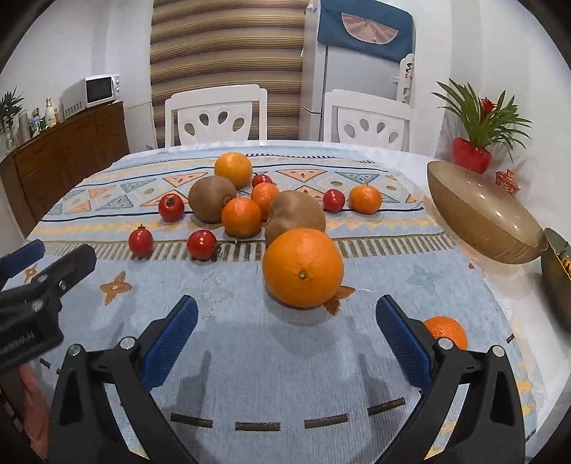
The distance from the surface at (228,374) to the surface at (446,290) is 20.5 cm.
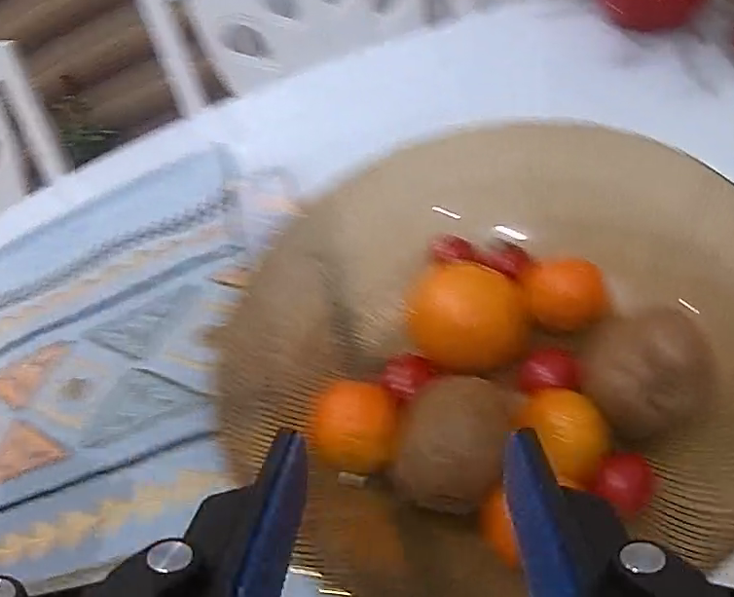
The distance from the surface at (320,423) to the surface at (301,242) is 10.4 cm.
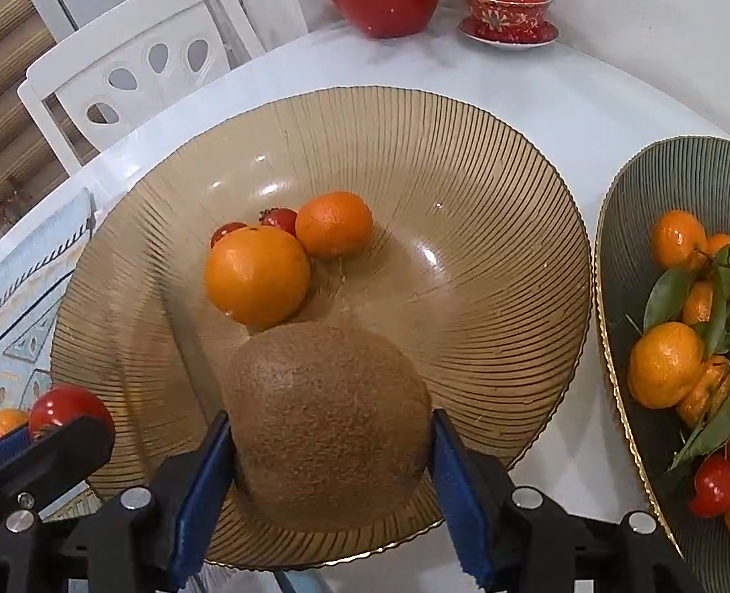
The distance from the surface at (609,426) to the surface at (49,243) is 51.1 cm.
